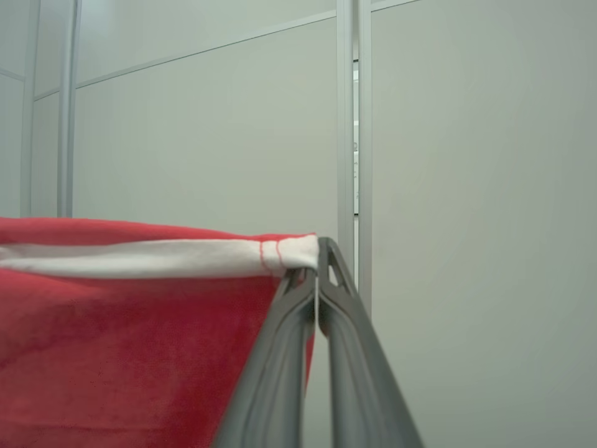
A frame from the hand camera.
<question>Figure out the depth difference between point (63, 37) and the closer point (436, 305)
(in centimeters)</question>
<answer>roughly 32.0 cm</answer>
<question>Estimate how far from the lens point (355, 66) is. (in centimeters)</question>
<answer>roughly 61.7 cm</answer>
<question>Estimate how far from the lens point (466, 17) is. (in centimeters)</question>
<answer>roughly 56.3 cm</answer>
<question>Depth to point (186, 32), please. (in centimeters)</question>
<answer>roughly 74.9 cm</answer>
<question>How far does point (400, 369) lie from the point of view of this shot, in centimeters?</question>
<answer>roughly 60.8 cm</answer>
<question>How far off is point (308, 117) from whoever took this picture, in centimeters?</question>
<answer>roughly 63.6 cm</answer>
